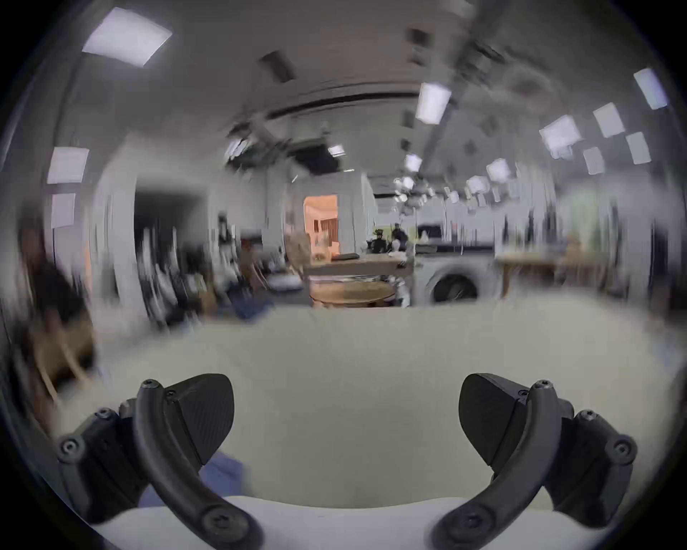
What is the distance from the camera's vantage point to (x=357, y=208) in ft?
19.877

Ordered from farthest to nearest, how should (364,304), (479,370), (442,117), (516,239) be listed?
(516,239)
(442,117)
(364,304)
(479,370)

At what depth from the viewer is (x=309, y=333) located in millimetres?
677

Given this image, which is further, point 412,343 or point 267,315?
point 267,315

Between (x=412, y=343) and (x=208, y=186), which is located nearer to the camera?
(x=412, y=343)

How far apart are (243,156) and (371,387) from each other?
6.037m

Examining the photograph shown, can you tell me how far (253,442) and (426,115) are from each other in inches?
189.44

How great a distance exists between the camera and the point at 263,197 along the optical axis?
18.805 feet

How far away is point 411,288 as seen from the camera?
53.12 inches

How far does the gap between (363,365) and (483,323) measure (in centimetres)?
44.8

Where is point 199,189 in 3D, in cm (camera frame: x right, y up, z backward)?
(-331.7, 198.6, -365.7)

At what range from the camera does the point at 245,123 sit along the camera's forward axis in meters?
3.313

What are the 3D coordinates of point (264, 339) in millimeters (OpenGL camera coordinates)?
(-269, -216, -637)

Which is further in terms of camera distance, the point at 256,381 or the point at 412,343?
the point at 412,343

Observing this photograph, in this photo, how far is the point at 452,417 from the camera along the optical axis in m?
0.257

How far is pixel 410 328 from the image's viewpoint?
2.111 feet

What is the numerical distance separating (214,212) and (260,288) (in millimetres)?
2234

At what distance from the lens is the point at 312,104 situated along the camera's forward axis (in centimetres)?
305.0

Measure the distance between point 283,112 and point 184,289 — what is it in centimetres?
381.0

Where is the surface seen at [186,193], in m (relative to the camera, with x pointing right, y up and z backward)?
(-3.518, 1.845, -3.437)

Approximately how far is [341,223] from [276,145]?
120.67 inches

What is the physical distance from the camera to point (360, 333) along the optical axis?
2.153ft

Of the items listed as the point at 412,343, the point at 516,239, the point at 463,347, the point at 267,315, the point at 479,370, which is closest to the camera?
the point at 479,370
